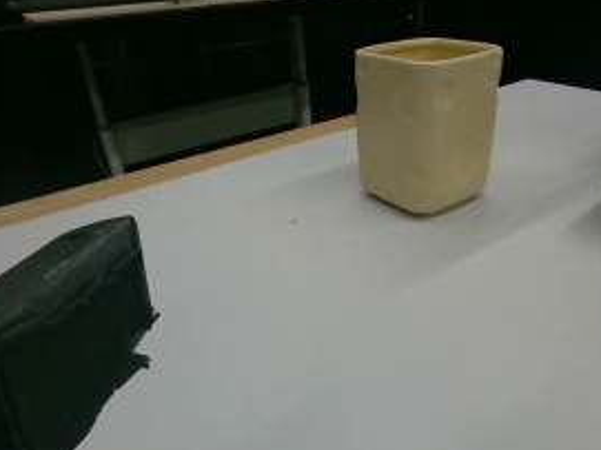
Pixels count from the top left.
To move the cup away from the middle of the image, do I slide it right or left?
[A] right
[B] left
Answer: A
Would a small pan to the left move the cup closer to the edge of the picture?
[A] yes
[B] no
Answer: A
